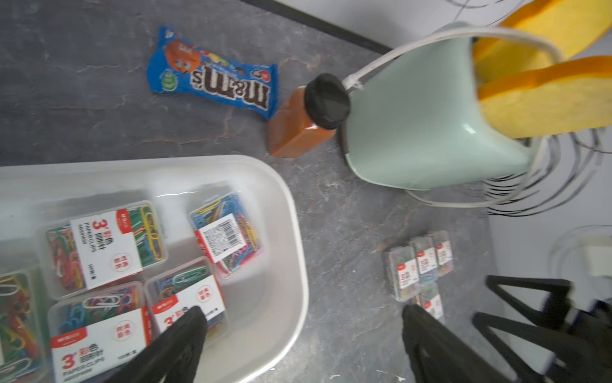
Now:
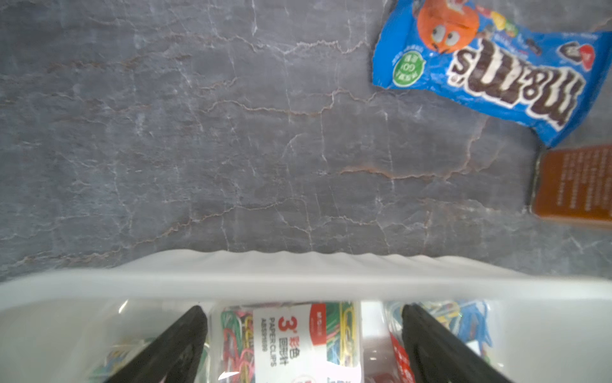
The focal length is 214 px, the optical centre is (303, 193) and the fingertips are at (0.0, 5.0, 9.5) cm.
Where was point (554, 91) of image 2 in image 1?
[251, 91]
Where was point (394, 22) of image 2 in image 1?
[155, 56]
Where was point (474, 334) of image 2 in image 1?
[232, 211]
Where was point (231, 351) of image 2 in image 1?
[60, 255]
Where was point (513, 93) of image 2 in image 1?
[230, 92]
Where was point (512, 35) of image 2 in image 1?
[225, 65]
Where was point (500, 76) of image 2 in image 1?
[219, 84]
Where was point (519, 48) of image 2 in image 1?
[231, 71]
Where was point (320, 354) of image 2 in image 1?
[129, 238]
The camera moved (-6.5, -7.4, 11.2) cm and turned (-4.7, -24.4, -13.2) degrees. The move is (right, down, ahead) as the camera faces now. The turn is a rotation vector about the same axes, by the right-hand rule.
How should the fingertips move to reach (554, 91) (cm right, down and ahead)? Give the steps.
Match in image 1: (251, 91)
Lens distortion: small
Without the rotation = (251, 91) rotated by (4.7, 24.4, 13.2) degrees = (371, 68)
Shift in x = 371 − 554 = -183 px
Pixels from centre = 371 − 303 = 68 px
Depth = (focal length × move right − pixels from centre × move ahead) ÷ shift = (214 × (-6.5) − 68 × 11.2) ÷ (-183) = (-1391 − 761.6) ÷ (-183) = -2152.6 ÷ (-183) = 11.8 cm
Right of the camera ≈ 13.8 cm
Down from the camera ≈ -5.3 cm
From the fingertips = (right, down, depth) − fingertips = (13.8, -5.3, 11.8) − (0.0, 5.0, 9.5) = (13.8, -10.3, 2.3) cm
Would the fingertips close on that exact spot? no
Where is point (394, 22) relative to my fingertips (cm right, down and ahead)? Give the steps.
Match in image 1: (155, 56)
Lens distortion: small
Without the rotation = (155, 56) rotated by (4.7, 24.4, 13.2) degrees = (291, 35)
Shift in x = 291 − 394 = -103 px
Pixels from centre = 291 − 303 = -12 px
Depth = (focal length × move right − pixels from centre × move ahead) ÷ shift = (214 × (-6.5) − (-12) × 11.2) ÷ (-103) = (-1391 − (-134.4)) ÷ (-103) = -1256.6 ÷ (-103) = 12.2 cm
Right of the camera ≈ 5.2 cm
Down from the camera ≈ -9.1 cm
From the fingertips = (right, down, depth) − fingertips = (5.2, -9.1, 12.2) − (0.0, 5.0, 9.5) = (5.2, -14.1, 2.7) cm
Would the fingertips close on that exact spot? no
